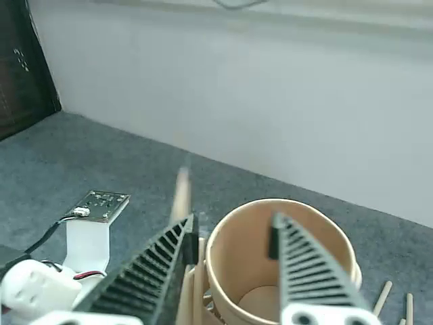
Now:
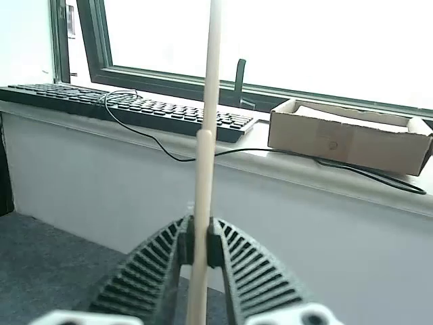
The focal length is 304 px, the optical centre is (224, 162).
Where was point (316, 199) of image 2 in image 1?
[412, 54]
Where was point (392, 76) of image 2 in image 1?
out of view
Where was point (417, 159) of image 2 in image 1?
out of view
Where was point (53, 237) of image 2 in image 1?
[102, 133]
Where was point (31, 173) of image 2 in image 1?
[70, 66]
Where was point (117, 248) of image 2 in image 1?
[166, 141]
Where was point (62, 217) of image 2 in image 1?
[108, 112]
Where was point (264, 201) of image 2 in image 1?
[338, 66]
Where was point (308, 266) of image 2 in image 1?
[388, 145]
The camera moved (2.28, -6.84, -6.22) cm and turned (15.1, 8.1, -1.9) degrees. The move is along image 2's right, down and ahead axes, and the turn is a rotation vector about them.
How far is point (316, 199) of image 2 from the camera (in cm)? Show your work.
Same point in image 1: (412, 54)
Lens distortion: small
Corrected for the turn = (412, 54) rotated by (-15.1, -8.1, 1.9) degrees = (351, 148)
Disparity in y = 148 − 199 = -51 px
Pixels from centre = 148 − 162 = -14 px
Depth = (focal length × move down − pixels from centre × move ahead) ÷ disparity = (304 × (-6.84) − (-14) × (-6.22)) ÷ (-51) = (-2079.36 − 87.08) ÷ (-51) = -2166.44 ÷ (-51) = 42.5 cm
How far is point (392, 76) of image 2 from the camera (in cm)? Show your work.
Same point in image 1: out of view, so can't triangulate
Depth by eye ≈ 60.5 cm
